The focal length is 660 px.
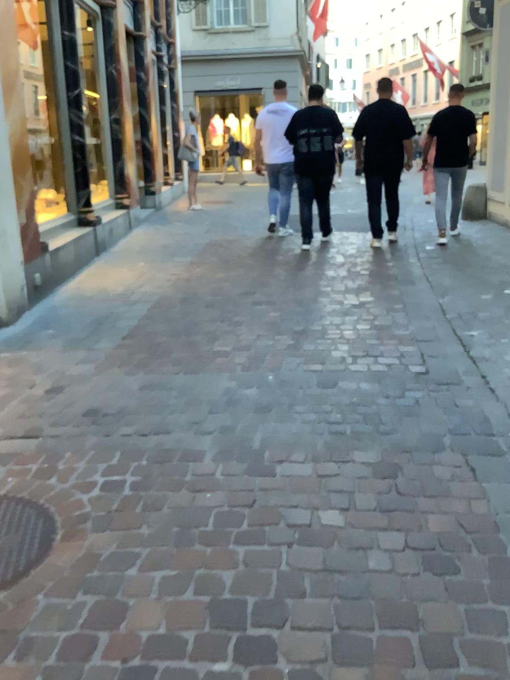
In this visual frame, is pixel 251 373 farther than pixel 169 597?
Yes

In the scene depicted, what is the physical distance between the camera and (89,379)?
11.8 ft

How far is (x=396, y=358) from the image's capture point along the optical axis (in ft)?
12.2

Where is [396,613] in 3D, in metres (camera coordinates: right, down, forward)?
(0.37, 0.71, 1.75)

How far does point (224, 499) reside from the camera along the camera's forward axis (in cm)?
233

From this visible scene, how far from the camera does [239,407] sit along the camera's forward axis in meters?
3.14

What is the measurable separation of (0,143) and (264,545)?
11.5 feet

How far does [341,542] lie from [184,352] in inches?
82.8

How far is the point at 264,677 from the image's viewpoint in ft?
5.12

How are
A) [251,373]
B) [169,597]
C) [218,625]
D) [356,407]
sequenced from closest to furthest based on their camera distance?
1. [218,625]
2. [169,597]
3. [356,407]
4. [251,373]

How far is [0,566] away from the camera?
6.74 feet

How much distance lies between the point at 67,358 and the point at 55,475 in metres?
1.46

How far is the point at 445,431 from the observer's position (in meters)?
2.80

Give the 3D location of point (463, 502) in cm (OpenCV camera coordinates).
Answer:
(71, 55, 227)

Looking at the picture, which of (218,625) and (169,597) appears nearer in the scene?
(218,625)

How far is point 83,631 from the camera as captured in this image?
5.71ft

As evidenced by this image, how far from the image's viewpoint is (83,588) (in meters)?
1.91

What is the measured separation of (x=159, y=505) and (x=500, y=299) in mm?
3332

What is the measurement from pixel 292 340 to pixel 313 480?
1753 millimetres

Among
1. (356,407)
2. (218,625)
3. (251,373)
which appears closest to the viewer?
(218,625)

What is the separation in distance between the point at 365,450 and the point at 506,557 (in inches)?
30.5

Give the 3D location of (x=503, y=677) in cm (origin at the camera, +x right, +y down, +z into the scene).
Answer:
(58, 78, 156)
